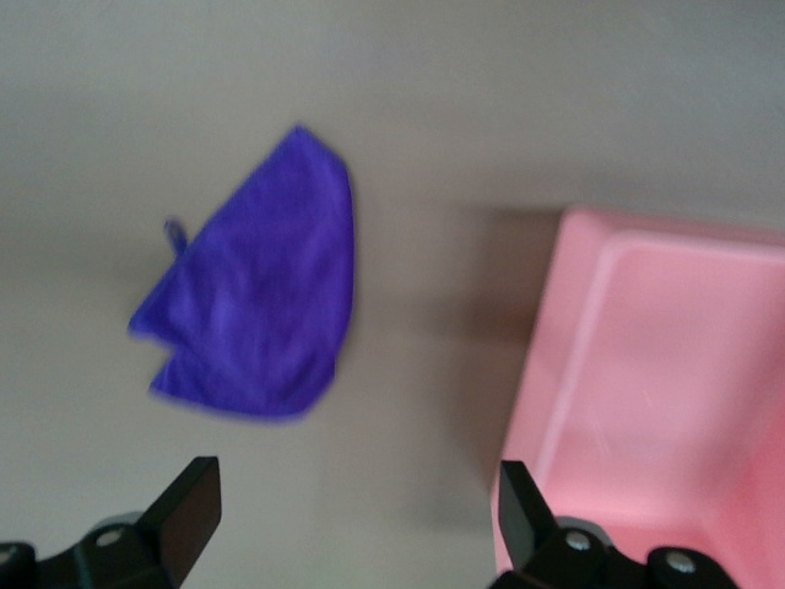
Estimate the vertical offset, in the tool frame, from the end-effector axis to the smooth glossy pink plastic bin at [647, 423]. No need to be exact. Move 3 inches down.
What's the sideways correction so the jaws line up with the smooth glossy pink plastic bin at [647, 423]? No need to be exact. Should be 9 inches to the right.
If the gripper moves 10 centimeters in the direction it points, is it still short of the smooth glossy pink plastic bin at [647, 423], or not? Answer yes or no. Yes
